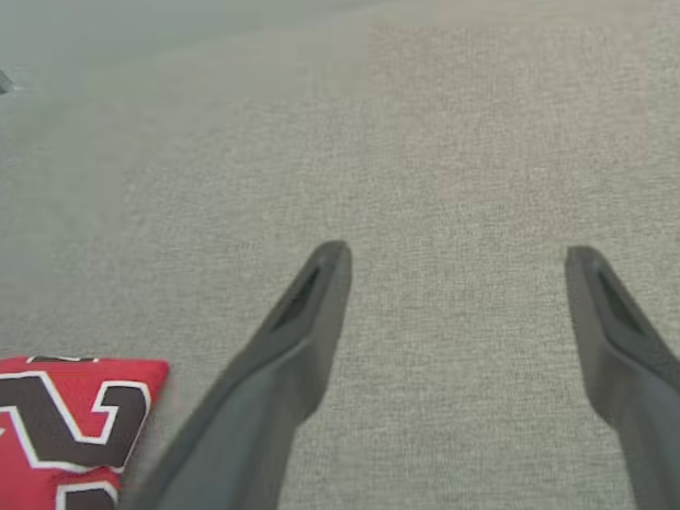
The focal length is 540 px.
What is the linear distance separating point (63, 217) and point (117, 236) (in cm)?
5.8

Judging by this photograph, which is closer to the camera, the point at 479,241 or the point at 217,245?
the point at 479,241

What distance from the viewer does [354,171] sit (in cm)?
29.1

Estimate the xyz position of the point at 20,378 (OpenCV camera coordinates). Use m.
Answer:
(-0.132, 0.051, 0.254)

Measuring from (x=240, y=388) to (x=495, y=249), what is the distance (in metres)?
0.174

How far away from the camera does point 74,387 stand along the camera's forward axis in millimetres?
248

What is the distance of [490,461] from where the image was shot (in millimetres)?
190

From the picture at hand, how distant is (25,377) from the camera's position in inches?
9.99

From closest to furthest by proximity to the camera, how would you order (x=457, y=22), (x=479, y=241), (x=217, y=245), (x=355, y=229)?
(x=479, y=241) → (x=355, y=229) → (x=217, y=245) → (x=457, y=22)

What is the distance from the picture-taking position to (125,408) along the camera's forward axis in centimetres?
24.2

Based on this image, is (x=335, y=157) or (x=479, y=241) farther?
(x=335, y=157)

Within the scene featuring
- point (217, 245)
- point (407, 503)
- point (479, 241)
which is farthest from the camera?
point (217, 245)

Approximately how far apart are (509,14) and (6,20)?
2.436ft

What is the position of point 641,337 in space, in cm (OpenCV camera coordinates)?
(4.5, 1.3, 7.7)

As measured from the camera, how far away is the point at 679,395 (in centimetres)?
6.7

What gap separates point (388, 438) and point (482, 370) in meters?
0.043

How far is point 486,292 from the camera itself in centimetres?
22.2

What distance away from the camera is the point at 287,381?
84mm

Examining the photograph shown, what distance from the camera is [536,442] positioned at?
18.7cm

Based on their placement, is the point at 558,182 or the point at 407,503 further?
the point at 558,182

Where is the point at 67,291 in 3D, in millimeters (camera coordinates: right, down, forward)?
(-144, 18, 319)

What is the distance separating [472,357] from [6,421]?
0.183 meters
